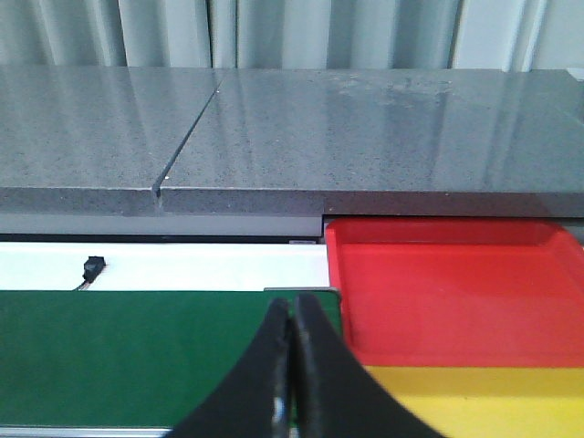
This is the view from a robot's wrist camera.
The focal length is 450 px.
Work out how far the yellow tray located at column 496, row 401 is from the camera's viewpoint.
Answer: Roughly 42.4 cm.
For the point at column 265, row 36 and the red tray located at column 448, row 282, whose distance to the camera is larger?
Answer: The farther one is the point at column 265, row 36.
Of the point at column 279, row 197 and the point at column 103, row 75, which sits deeper in the scene?
Answer: The point at column 103, row 75 is farther.
distance from camera to the point at column 218, row 28?
Answer: 111.4 cm from the camera.
